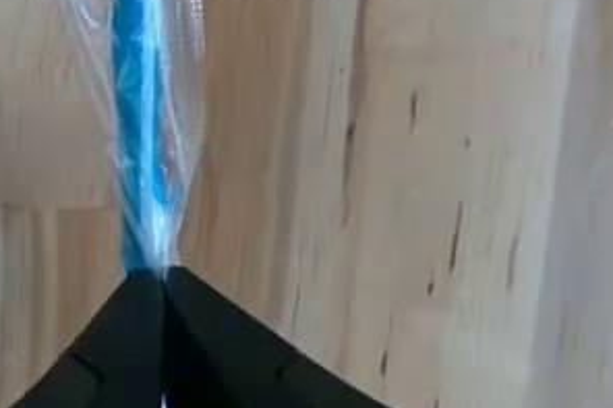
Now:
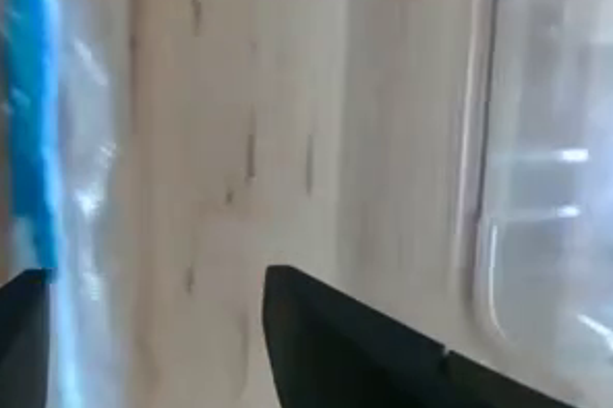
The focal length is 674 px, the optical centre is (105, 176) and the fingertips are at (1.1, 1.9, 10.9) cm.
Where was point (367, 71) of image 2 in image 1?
[581, 169]
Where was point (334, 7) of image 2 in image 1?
[552, 106]
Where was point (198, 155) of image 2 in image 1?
[404, 243]
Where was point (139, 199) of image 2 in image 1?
[345, 283]
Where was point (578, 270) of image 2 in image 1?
out of view
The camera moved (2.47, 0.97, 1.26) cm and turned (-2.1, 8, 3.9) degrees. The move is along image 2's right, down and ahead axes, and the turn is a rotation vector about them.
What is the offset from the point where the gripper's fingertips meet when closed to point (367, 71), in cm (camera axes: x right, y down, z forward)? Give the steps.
In image 1: (581, 169)
Lens distortion: small
Corrected for the turn = (581, 169) rotated by (2.1, -8, -3.9) degrees = (450, 119)
Disparity in x = 450 − 367 = 83 px
Pixels from centre = 450 − 105 = 345 px
Depth = (focal length × move right − pixels from centre × move ahead) ÷ disparity = (674 × 2.47 − 345 × 1.26) ÷ 83 = (1664.78 − 434.7) ÷ 83 = 1230.08 ÷ 83 = 14.8 cm
Right of the camera = (x − centre x) × depth ÷ focal length = (367 − 105) × 14.8 ÷ 674 = 5.8 cm
Down from the camera = (y − centre y) × depth ÷ focal length = (71 − 176) × 14.8 ÷ 674 = -2.3 cm
Offset = (right, down, depth) − fingertips = (5.8, -2.3, 14.8) − (1.1, 1.9, 10.9) = (4.7, -4.2, 3.9) cm
Between the fingers? no
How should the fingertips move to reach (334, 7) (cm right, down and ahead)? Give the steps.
In image 1: (552, 106)
Lens distortion: small
Corrected for the turn = (552, 106) rotated by (2.1, -8, -3.9) degrees = (423, 62)
Disparity in x = 423 − 334 = 89 px
Pixels from centre = 423 − 105 = 318 px
Depth = (focal length × move right − pixels from centre × move ahead) ÷ disparity = (674 × 2.47 − 318 × 1.26) ÷ 89 = (1664.78 − 400.68) ÷ 89 = 1264.1 ÷ 89 = 14.2 cm
Right of the camera = (x − centre x) × depth ÷ focal length = (334 − 105) × 14.2 ÷ 674 = 4.8 cm
Down from the camera = (y − centre y) × depth ÷ focal length = (7 − 176) × 14.2 ÷ 674 = -3.6 cm
Offset = (right, down, depth) − fingertips = (4.8, -3.6, 14.2) − (1.1, 1.9, 10.9) = (3.7, -5.5, 3.3) cm
Between the fingers? no
